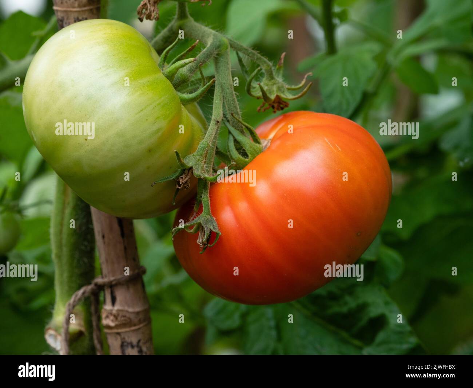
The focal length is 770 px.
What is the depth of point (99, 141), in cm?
28.0
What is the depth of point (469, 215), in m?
0.494
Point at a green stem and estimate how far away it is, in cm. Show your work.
Pixel: (72, 266)
Endpoints: (58, 177), (75, 353)
Apparent span = sqrt((75 - 58)**2 + (353 - 177)**2) = 177 px
True span ~ 8.1 cm
Distance from the camera = focal length * true span / apparent span = 770 * 8.1 / 177 = 35.2 cm
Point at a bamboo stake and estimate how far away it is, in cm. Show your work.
Pixel: (126, 294)
Endpoints: (110, 215), (132, 353)
Apparent span = sqrt((132 - 110)**2 + (353 - 215)**2) = 140 px
True span ~ 6.2 cm
Distance from the camera = focal length * true span / apparent span = 770 * 6.2 / 140 = 34.1 cm
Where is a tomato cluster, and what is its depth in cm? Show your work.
Pixel: (154, 124)
Endpoints: (26, 79), (366, 247)
Apparent span = sqrt((366 - 26)**2 + (247 - 79)**2) = 379 px
True span ~ 14.4 cm
Distance from the camera = focal length * true span / apparent span = 770 * 14.4 / 379 = 29.3 cm
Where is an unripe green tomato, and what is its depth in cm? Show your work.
Pixel: (116, 116)
Endpoints: (61, 31), (163, 212)
Apparent span = sqrt((163 - 61)**2 + (212 - 31)**2) = 208 px
True span ~ 7.8 cm
Distance from the camera = focal length * true span / apparent span = 770 * 7.8 / 208 = 28.9 cm
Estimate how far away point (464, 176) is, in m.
0.486
